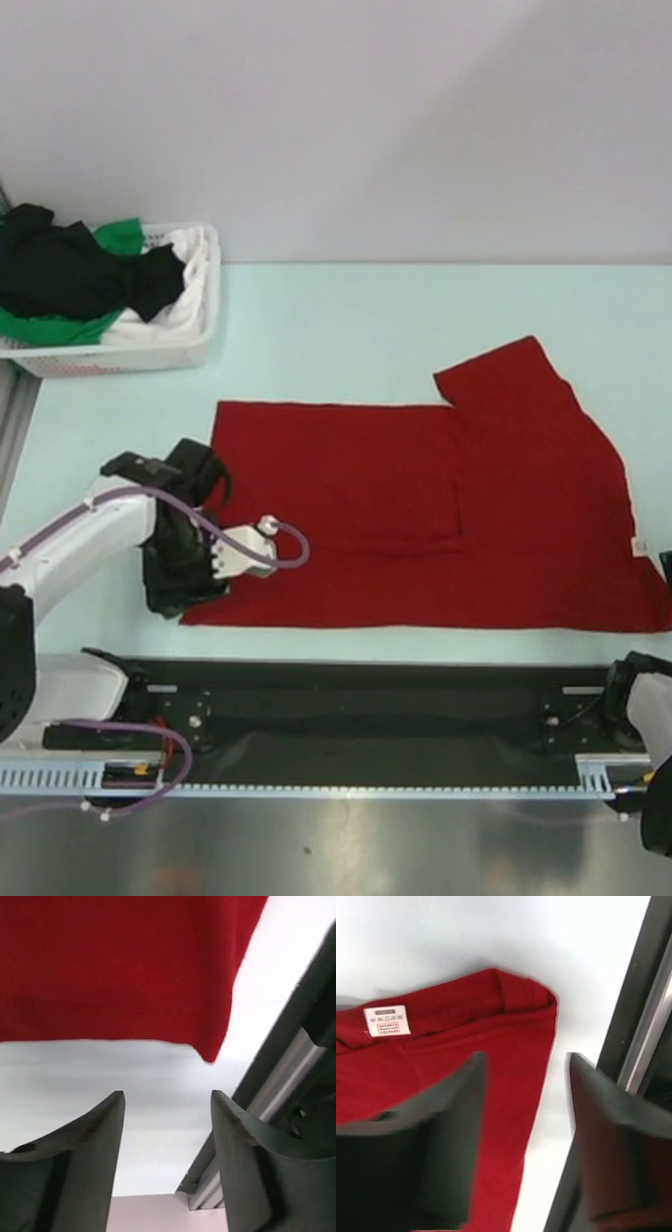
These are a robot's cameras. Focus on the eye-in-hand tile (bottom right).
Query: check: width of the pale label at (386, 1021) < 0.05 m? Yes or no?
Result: Yes
